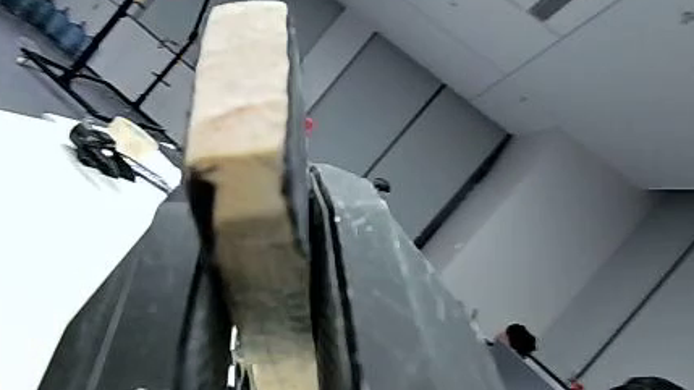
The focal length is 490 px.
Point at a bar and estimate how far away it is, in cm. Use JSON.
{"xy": [254, 212], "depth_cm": 6.2}
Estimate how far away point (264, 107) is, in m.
0.06
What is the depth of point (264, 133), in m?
0.06
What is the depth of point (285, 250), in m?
0.07
